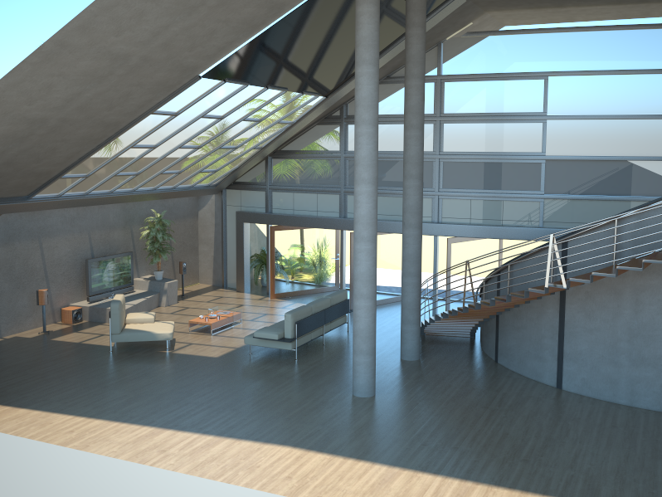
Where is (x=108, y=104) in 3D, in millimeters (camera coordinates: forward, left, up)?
(12083, 3653, 2369)

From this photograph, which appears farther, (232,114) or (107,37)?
(232,114)

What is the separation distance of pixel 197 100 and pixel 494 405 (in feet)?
24.6

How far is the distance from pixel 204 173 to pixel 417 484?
11.8 meters

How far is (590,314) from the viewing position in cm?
1188

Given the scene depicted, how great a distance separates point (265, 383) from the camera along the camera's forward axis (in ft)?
41.7

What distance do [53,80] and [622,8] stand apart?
39.5ft

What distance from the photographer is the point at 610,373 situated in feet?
38.5

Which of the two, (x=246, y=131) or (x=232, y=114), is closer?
(x=232, y=114)

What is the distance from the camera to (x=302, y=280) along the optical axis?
20357mm

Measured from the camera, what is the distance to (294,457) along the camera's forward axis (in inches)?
381

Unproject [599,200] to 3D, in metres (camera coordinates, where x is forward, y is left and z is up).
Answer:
(16.28, -5.98, 1.07)

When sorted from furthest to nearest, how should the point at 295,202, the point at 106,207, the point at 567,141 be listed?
the point at 295,202 > the point at 106,207 > the point at 567,141

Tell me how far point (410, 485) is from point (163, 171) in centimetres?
1039

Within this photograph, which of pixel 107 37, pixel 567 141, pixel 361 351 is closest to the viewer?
pixel 107 37

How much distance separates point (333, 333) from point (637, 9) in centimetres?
979

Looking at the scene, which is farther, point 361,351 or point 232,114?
point 232,114

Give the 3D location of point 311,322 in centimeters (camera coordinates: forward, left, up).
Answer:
(1459, 38, -146)

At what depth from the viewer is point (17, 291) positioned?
1605cm

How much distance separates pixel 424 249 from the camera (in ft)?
98.3

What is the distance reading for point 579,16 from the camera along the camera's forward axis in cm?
1684

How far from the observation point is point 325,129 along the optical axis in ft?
62.0

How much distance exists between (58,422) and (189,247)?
11.0 m
